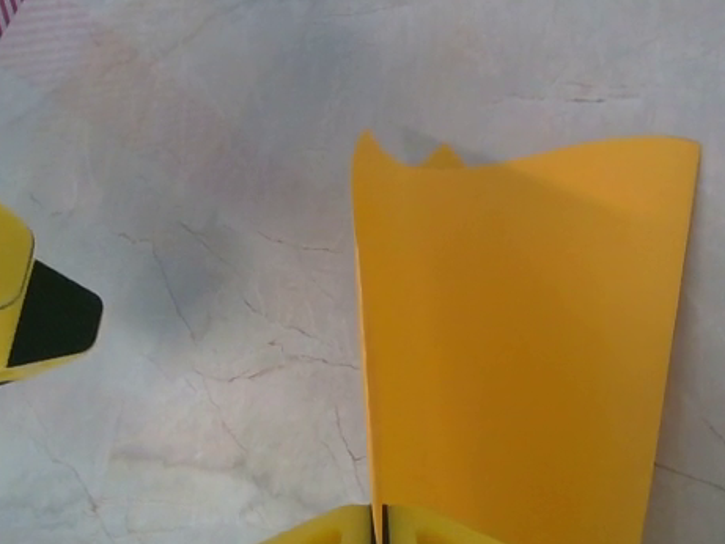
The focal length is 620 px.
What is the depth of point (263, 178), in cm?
22.1
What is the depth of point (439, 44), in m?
0.19
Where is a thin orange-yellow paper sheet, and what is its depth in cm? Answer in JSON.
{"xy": [521, 280], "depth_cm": 14.0}
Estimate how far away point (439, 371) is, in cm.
13.8
